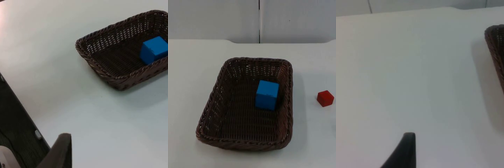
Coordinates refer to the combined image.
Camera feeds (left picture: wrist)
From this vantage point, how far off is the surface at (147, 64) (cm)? Maybe 54.4 cm.
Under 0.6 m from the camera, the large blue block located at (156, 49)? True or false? true
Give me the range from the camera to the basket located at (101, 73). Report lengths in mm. It's 473 mm away.
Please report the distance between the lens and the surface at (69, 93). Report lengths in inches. Around 20.3 in.
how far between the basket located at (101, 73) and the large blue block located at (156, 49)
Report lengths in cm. It's about 15.0 cm.
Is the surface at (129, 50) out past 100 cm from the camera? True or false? false
